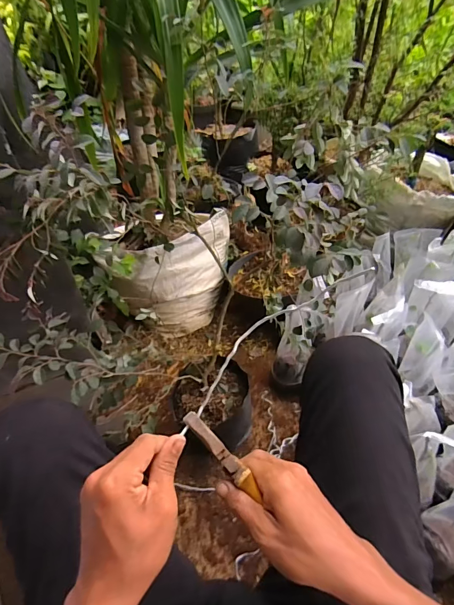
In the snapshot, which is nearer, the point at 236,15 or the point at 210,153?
the point at 236,15

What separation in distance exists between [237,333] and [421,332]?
496mm

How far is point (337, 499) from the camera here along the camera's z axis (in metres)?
0.402

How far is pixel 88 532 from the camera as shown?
0.269m

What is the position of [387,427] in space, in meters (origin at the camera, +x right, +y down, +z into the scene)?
(0.181, 0.141, 0.412)

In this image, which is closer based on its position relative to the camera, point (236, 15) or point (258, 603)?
point (258, 603)

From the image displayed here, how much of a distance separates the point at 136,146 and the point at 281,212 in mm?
553

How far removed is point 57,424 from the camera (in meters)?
0.386

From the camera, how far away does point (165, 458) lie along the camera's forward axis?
30.1 centimetres

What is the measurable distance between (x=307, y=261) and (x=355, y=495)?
29.1 cm

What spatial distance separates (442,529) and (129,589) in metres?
0.581

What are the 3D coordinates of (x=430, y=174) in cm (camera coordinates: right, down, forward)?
(75.7, -47.6, 135.4)

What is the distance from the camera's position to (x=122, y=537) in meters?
0.256

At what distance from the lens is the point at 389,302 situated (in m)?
0.860

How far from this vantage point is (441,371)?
0.762m

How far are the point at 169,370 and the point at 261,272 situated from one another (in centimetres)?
38.8

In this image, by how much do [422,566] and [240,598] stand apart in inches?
7.66

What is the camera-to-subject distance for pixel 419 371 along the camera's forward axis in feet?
2.549

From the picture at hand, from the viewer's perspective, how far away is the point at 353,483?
398mm

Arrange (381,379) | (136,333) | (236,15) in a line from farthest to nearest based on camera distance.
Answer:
1. (136,333)
2. (236,15)
3. (381,379)

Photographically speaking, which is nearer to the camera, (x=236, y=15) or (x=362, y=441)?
(x=362, y=441)

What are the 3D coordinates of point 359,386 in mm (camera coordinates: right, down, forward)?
(154, 97, 423)

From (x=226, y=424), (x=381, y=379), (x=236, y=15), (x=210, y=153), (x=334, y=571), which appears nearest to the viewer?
(x=334, y=571)
